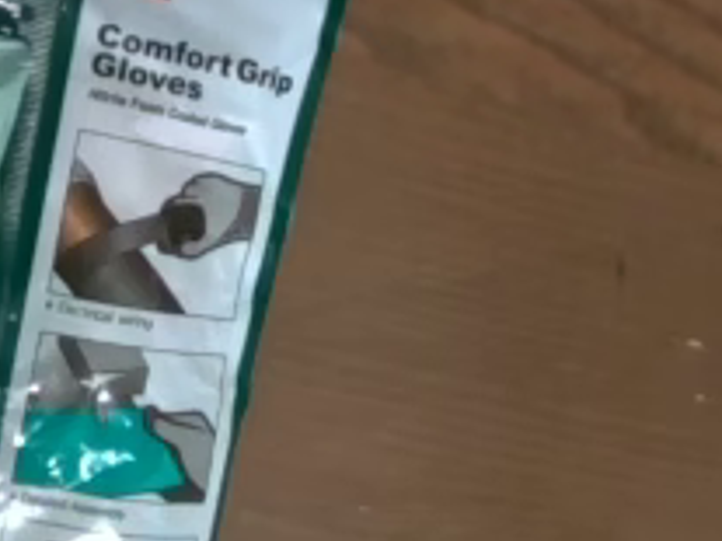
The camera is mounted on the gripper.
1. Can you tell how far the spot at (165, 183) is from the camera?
26.4 centimetres
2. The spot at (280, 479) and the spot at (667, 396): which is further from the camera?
the spot at (667, 396)
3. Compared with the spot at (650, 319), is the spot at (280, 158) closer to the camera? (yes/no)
yes
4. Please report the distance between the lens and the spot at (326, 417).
31.2 centimetres
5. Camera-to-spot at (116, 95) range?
25.6 centimetres
